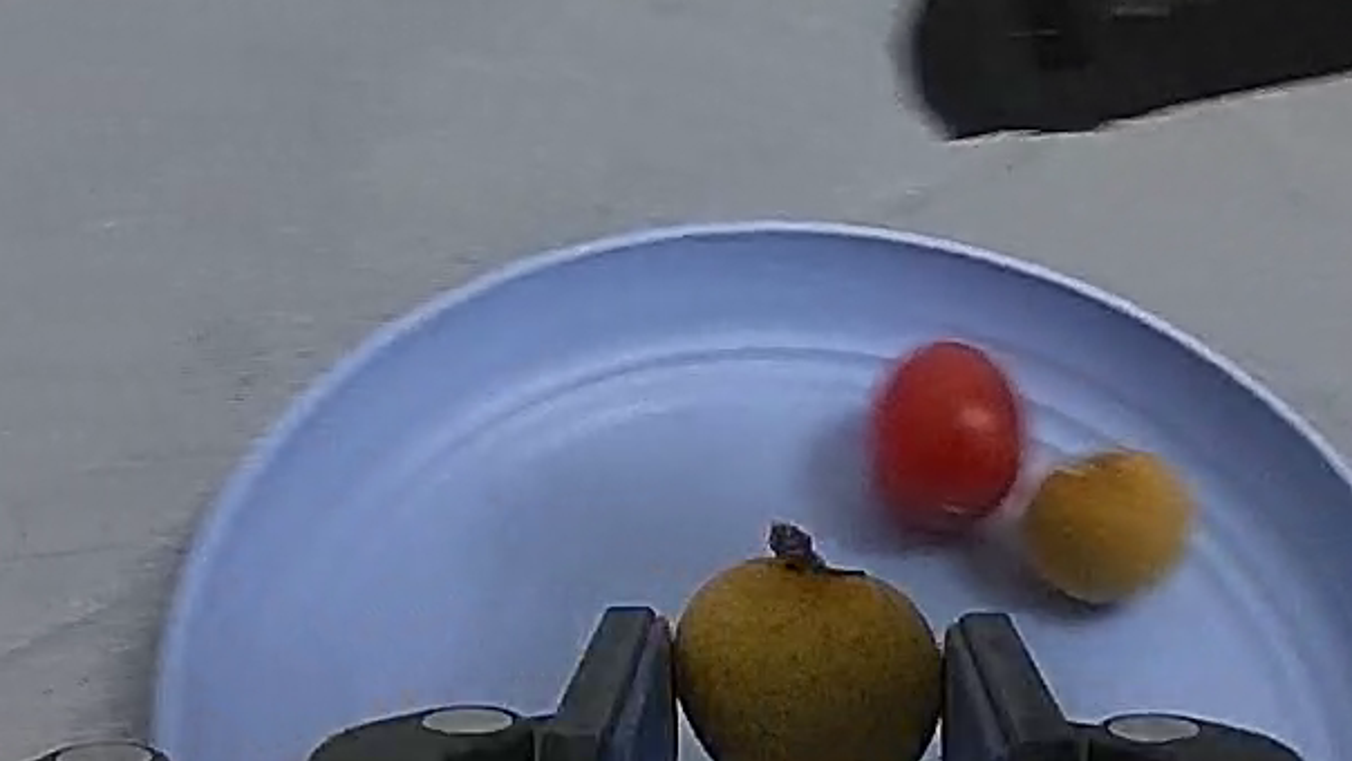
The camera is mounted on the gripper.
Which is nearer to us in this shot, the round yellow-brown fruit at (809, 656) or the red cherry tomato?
the round yellow-brown fruit
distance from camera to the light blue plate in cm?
27.2 centimetres
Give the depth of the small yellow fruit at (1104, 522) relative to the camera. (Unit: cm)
27.4 centimetres
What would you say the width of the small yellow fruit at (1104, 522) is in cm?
3.1 centimetres
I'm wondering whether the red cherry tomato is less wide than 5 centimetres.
yes
